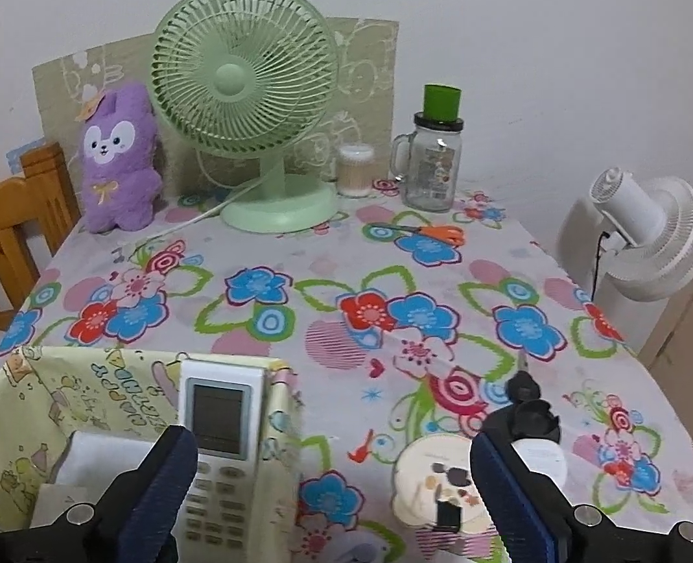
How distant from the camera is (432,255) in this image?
480mm

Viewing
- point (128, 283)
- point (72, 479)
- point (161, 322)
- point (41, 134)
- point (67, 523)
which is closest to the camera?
point (67, 523)

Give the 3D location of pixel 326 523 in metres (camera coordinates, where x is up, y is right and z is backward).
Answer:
(-0.152, -0.012, -0.218)

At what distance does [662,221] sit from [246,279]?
76.6 cm

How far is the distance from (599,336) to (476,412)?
0.640 feet

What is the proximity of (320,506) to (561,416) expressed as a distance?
21.1 cm

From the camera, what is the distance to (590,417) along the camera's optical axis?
0.935ft

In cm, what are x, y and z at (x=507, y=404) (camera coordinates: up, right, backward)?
(-9.8, 13.4, -29.9)

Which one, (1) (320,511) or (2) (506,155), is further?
(2) (506,155)

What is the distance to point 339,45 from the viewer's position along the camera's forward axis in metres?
0.545

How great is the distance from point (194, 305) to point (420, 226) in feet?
1.037

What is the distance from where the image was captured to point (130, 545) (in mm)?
60

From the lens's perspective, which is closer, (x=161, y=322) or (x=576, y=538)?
(x=576, y=538)

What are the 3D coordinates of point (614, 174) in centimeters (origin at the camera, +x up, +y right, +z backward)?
(21.9, 51.1, -62.1)

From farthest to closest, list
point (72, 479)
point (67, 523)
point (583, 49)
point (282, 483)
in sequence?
point (583, 49) > point (72, 479) > point (282, 483) > point (67, 523)

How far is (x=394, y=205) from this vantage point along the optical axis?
59.4 centimetres

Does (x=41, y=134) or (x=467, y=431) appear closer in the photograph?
(x=467, y=431)

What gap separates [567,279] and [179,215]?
1.811 ft

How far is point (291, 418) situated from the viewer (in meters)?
0.189

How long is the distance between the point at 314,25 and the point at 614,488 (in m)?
0.494

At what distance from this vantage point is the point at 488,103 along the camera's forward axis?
2.088 ft

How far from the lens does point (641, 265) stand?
629mm

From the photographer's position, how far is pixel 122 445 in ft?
0.783
